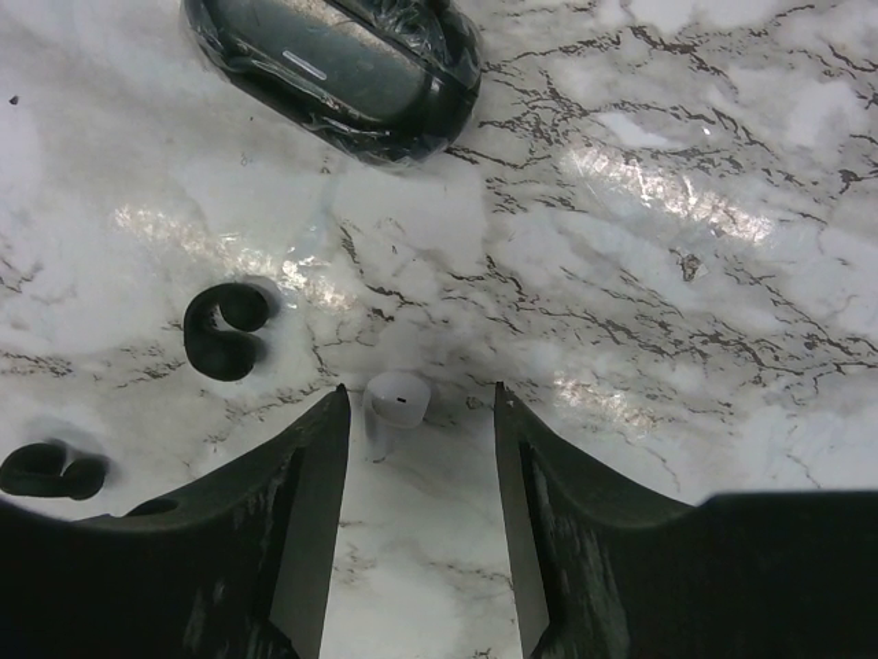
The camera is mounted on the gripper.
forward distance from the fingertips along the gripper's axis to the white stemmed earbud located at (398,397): 0.7 cm.
